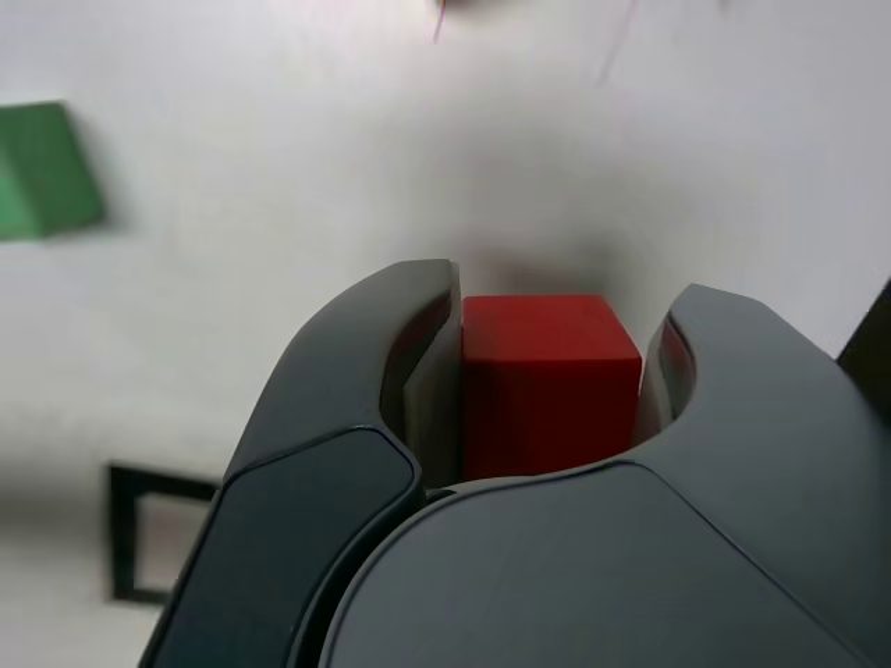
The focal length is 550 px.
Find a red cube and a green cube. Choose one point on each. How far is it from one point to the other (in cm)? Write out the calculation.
Red cube: at (549, 377), depth ~ 11.2 cm
Green cube: at (46, 189), depth ~ 18.6 cm
Difference across the image ~ 16.9 cm
Depth difference = 18.6 - 11.2 = 7.4 cm
Total distance = sqrt(difference across the image**2 + depth difference**2) = sqrt(16.9**2 + 7.4**2) = 18.4 cm
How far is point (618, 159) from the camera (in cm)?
19.6
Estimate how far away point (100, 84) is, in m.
0.18
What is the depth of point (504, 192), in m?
0.20
